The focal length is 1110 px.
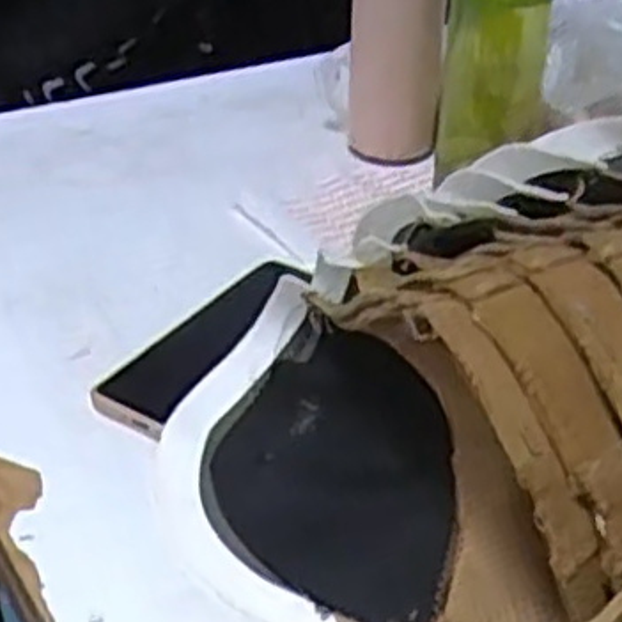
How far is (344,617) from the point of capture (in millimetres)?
472

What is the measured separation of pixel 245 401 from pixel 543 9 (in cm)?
34.2

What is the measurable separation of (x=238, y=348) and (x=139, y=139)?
0.351m

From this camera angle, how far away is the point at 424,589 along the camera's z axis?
468mm

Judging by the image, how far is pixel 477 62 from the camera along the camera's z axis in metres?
0.776

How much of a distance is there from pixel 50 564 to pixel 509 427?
0.773 feet

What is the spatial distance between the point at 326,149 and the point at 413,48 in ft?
0.420

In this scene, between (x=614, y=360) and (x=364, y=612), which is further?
(x=364, y=612)

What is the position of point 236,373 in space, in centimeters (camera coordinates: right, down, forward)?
(-3.8, 3.2, 58.0)

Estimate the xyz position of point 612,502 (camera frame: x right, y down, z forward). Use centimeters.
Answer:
(11.0, 7.0, 39.6)

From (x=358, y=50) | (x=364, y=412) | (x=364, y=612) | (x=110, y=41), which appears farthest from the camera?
(x=110, y=41)

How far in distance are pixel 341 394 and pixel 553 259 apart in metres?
0.157

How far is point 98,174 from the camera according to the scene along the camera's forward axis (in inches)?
32.82

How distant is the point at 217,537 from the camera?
51.3 centimetres

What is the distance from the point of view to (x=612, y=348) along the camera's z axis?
0.398 metres

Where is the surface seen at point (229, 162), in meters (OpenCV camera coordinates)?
(-0.062, -0.115, 0.882)

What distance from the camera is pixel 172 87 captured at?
95.8 cm

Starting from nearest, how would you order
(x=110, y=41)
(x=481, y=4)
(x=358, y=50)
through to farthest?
1. (x=481, y=4)
2. (x=358, y=50)
3. (x=110, y=41)

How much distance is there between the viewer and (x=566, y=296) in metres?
0.407

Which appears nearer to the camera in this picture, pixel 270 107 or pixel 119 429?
pixel 119 429

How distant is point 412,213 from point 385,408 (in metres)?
0.095

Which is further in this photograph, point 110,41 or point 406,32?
point 110,41

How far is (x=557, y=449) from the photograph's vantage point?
39.0 cm
